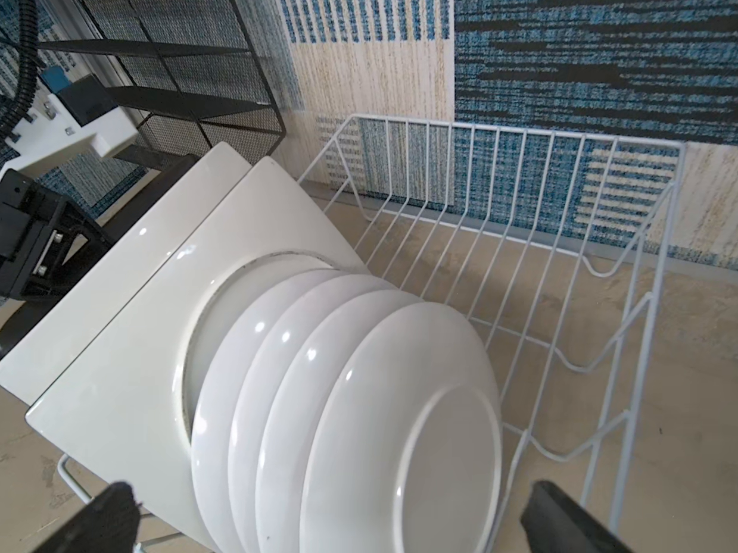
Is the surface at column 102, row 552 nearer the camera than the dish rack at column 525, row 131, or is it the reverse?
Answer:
surface at column 102, row 552
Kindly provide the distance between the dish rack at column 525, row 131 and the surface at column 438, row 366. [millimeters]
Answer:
258
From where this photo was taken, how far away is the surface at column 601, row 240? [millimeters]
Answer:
486
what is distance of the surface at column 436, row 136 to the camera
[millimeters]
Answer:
493
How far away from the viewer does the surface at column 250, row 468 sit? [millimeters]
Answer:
203
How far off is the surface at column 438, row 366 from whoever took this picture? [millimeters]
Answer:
239
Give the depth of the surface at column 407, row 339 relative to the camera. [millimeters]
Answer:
232
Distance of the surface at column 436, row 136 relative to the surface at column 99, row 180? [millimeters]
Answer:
654
